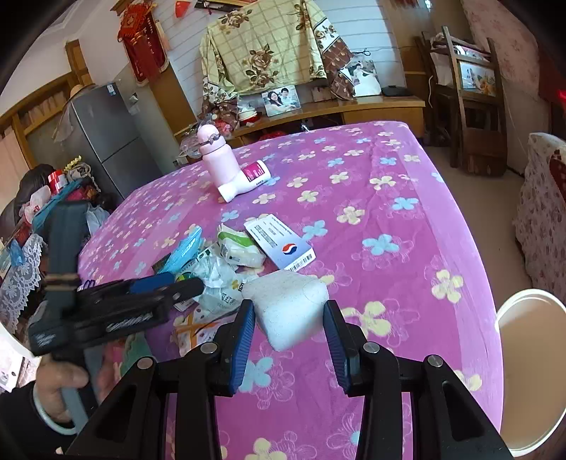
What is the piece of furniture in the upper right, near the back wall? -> It is a dark wooden chair with things piled on it.
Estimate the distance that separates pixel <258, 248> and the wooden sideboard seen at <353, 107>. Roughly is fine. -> approx 125 centimetres
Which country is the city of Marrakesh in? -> Morocco
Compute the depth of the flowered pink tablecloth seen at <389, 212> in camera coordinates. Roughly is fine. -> Roughly 28 centimetres from the viewpoint.
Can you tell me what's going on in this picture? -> A black gripper holds a crumpled whitish object above a table with a floral cloth, where wrappers, a bottle and other small items lie in a cluttered room.
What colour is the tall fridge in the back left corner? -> Dark grey
